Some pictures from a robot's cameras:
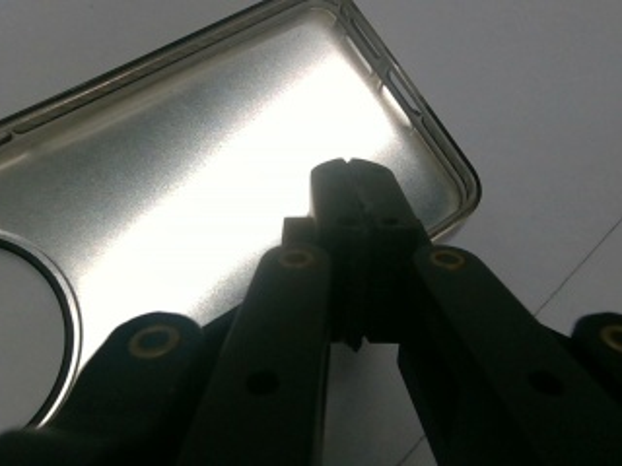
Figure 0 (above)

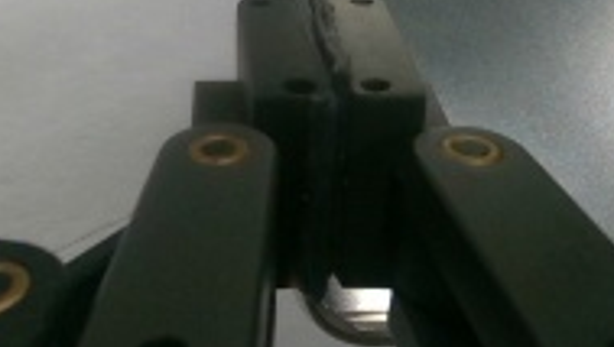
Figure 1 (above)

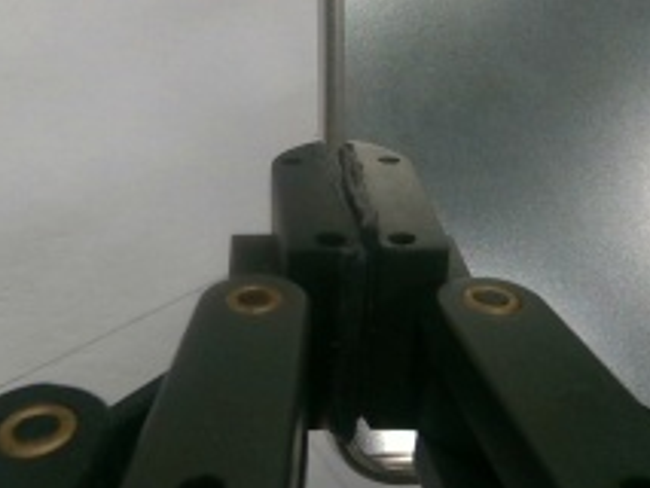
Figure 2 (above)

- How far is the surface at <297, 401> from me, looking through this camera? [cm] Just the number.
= 6.4
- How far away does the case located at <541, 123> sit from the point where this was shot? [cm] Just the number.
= 15.6
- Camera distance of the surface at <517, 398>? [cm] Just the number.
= 6.4
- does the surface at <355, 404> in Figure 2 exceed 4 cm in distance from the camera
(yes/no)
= yes
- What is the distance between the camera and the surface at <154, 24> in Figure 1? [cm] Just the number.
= 21.4
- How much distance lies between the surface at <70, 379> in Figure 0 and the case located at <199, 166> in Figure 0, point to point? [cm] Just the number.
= 6.0
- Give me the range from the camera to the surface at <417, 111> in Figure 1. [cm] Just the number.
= 8.7
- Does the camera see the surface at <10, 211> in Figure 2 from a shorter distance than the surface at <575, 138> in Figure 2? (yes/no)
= no
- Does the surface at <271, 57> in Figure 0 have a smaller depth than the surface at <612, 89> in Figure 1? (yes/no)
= yes
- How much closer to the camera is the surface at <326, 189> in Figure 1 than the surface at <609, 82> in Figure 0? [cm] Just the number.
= 3.7
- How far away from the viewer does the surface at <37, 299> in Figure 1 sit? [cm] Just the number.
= 6.2
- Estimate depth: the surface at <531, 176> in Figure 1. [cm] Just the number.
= 7.8
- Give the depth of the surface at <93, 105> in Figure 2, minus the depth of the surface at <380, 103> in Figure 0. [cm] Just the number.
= 13.0
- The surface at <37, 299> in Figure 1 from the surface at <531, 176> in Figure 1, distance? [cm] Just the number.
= 5.1
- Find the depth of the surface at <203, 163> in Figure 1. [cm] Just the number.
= 7.7
